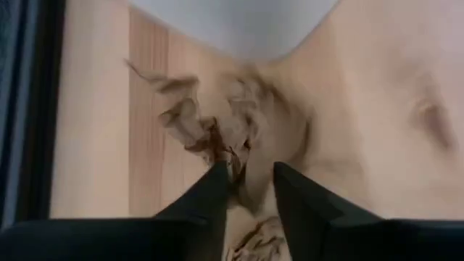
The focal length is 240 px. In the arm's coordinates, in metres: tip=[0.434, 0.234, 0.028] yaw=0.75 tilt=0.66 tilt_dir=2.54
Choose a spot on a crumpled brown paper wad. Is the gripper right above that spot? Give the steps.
Crumpled brown paper wad: pixel (239, 123)
Going straight down, the gripper lands at: (257, 176)
Error right in the picture ≈ -0.008 m
Error up in the picture ≈ 0.028 m
Picture right, in the arm's axes = (cos(yaw), sin(yaw)) = (cos(0.75), sin(0.75)) = (0.732, 0.682)
Picture up, in the arm's axes = (-sin(yaw), cos(yaw)) = (-0.682, 0.732)
Move = error right × picture right + error up × picture up = -0.008 × (0.732, 0.682) + 0.028 × (-0.682, 0.732) = (-0.025, 0.015) m
Goal = tip + move = (0.434, 0.234) + (-0.025, 0.015) = (0.409, 0.249) m
Length of the move = √((-0.025)² + 0.015²) = 0.029 m
Lined up (within 0.02 m)? 0.029 ≥ 0.02, so no
